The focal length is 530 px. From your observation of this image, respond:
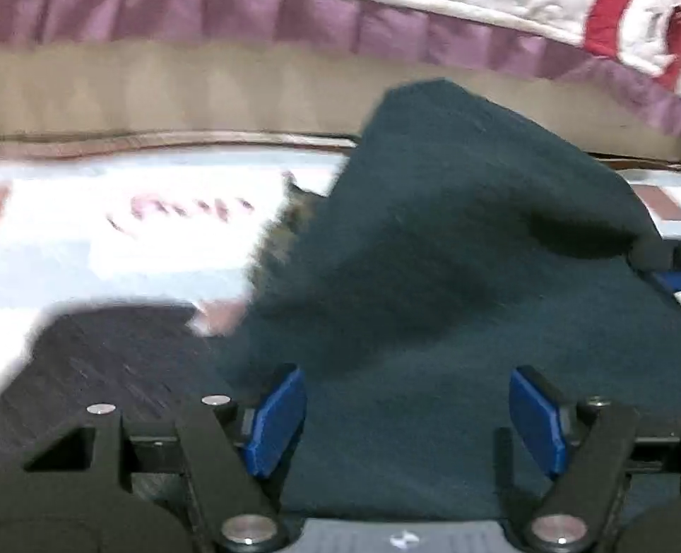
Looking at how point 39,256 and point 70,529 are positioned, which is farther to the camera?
point 39,256

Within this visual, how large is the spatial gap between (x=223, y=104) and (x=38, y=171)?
15.5 centimetres

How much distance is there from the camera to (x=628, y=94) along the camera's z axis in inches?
15.58

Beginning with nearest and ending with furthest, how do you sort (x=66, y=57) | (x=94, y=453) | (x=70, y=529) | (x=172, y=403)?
(x=70, y=529), (x=94, y=453), (x=172, y=403), (x=66, y=57)

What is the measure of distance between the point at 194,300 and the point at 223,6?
0.712 feet

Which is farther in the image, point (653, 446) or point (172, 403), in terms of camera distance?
point (172, 403)

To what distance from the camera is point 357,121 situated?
16.77 inches

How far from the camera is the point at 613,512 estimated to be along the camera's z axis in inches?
2.40

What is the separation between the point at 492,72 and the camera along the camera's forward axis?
1.323 feet

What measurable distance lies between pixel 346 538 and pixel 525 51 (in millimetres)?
426

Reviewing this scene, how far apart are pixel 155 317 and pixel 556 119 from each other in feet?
1.262

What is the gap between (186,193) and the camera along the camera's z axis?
1.131 ft

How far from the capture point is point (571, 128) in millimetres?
453

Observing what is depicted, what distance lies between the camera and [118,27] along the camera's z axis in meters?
0.337

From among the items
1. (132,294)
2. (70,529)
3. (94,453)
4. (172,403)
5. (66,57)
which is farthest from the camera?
(66,57)

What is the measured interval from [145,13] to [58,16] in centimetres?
7.0

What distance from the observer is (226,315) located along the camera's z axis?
10.69 inches

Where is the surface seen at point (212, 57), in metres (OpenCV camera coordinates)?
(-0.100, -0.165, 0.371)

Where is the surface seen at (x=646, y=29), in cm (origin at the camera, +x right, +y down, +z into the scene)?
(25.7, -21.3, 36.1)

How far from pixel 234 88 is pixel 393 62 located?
12.7 cm

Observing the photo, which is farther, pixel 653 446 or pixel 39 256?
pixel 39 256

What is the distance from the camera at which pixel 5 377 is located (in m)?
0.215

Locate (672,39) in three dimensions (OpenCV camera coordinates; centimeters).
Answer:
(29.5, -21.6, 37.4)
